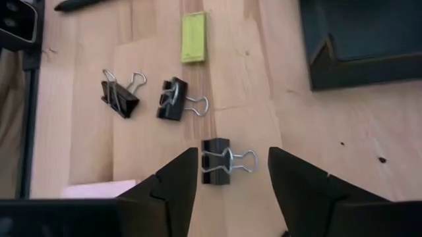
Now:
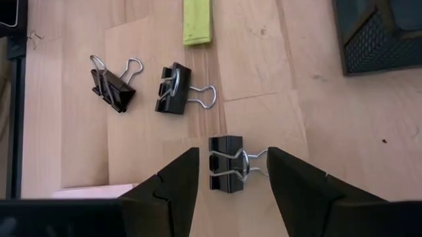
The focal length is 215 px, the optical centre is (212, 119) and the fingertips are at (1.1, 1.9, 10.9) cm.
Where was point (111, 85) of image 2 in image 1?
[119, 95]
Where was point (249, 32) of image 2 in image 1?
[236, 53]
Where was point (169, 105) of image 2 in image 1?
[169, 113]
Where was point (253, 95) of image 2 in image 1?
[239, 105]
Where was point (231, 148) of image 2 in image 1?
[220, 148]
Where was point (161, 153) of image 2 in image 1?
[160, 153]
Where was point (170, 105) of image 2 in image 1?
[170, 113]
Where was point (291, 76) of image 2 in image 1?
[269, 90]
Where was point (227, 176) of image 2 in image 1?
[216, 171]
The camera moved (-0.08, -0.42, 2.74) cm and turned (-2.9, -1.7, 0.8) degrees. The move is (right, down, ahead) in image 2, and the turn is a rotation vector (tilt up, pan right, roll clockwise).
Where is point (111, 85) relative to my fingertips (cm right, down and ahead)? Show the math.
Same point in image 1: (119, 95)
Lens distortion: small
Without the rotation = (119, 95) rotated by (2.9, 1.7, -0.8) degrees = (125, 86)
Shift in x = 125 - 111 = 14 px
Pixels from centre = 125 - 212 = -87 px
Depth = (focal length * move right - pixels from centre * move ahead) / shift = (215 * (-0.08) - (-87) * 2.74) / 14 = (-17.2 - (-238.38)) / 14 = 221.18 / 14 = 15.8 cm
Right of the camera = (x - centre x) * depth / focal length = (111 - 212) * 15.8 / 215 = -7.4 cm
Down from the camera = (y - centre y) * depth / focal length = (85 - 119) * 15.8 / 215 = -2.5 cm
From the fingertips = (right, down, depth) - fingertips = (-7.4, -2.5, 15.8) - (1.1, 1.9, 10.9) = (-8.5, -4.4, 4.9) cm
Between the fingers? no
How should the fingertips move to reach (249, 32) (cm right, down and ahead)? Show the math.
Same point in image 1: (236, 53)
Lens distortion: small
Without the rotation = (236, 53) rotated by (2.9, 1.7, -0.8) degrees = (242, 40)
Shift in y = 40 - 32 = 8 px, too small to triangulate
Depth: about 14.5 cm
Right of the camera = (x - centre x) * depth / focal length = (249 - 212) * 14.5 / 215 = 2.5 cm
Down from the camera = (y - centre y) * depth / focal length = (32 - 119) * 14.5 / 215 = -5.9 cm
From the fingertips = (right, down, depth) - fingertips = (2.5, -5.9, 14.5) - (1.1, 1.9, 10.9) = (1.4, -7.8, 3.6) cm
Between the fingers? no
